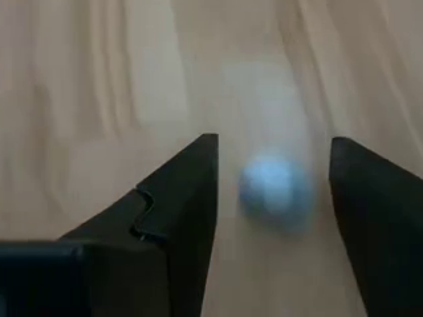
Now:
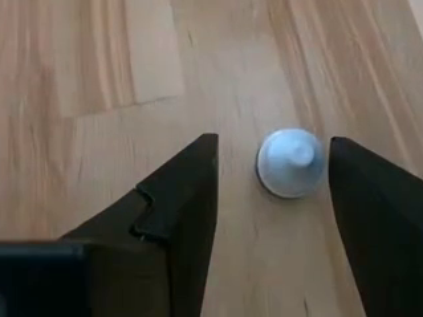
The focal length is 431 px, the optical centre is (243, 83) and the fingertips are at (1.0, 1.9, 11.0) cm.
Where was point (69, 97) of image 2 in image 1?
[66, 118]
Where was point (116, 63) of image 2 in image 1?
[115, 82]
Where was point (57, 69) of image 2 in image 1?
[53, 90]
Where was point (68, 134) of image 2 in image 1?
[64, 158]
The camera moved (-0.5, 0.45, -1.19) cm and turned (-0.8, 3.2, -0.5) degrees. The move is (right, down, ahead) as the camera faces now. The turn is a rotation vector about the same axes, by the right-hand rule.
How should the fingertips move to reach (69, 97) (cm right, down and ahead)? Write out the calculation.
In image 1: (66, 118)
Lens distortion: small
With the camera's turn undone = (66, 118) rotated by (0.8, -3.2, 0.5) degrees = (37, 111)
Disparity in x = 37 - 69 = -32 px
Pixels from centre = 37 - 243 = -206 px
Depth = (focal length * move right - pixels from centre * move ahead) / disparity = (431 * (-0.5) - (-206) * (-1.19)) / (-32) = (-215.5 - 245.14) / (-32) = -460.64 / (-32) = 14.4 cm
Right of the camera = (x - centre x) * depth / focal length = (69 - 243) * 14.4 / 431 = -5.8 cm
Down from the camera = (y - centre y) * depth / focal length = (97 - 83) * 14.4 / 431 = 0.5 cm
Offset = (right, down, depth) - fingertips = (-5.8, 0.5, 14.4) - (1.0, 1.9, 11.0) = (-6.8, -1.4, 3.4) cm
Between the fingers? no
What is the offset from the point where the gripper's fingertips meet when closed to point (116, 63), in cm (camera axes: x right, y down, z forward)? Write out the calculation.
In image 1: (115, 82)
Lens distortion: small
With the camera's turn undone = (115, 82) rotated by (0.8, -3.2, 0.5) degrees = (88, 75)
Disparity in x = 88 - 116 = -28 px
Pixels from centre = 88 - 243 = -155 px
Depth = (focal length * move right - pixels from centre * move ahead) / disparity = (431 * (-0.5) - (-155) * (-1.19)) / (-28) = (-215.5 - 184.45) / (-28) = -399.95 / (-28) = 14.3 cm
Right of the camera = (x - centre x) * depth / focal length = (116 - 243) * 14.3 / 431 = -4.2 cm
Down from the camera = (y - centre y) * depth / focal length = (63 - 83) * 14.3 / 431 = -0.7 cm
Offset = (right, down, depth) - fingertips = (-4.2, -0.7, 14.3) - (1.0, 1.9, 11.0) = (-5.2, -2.6, 3.3) cm
Between the fingers? no
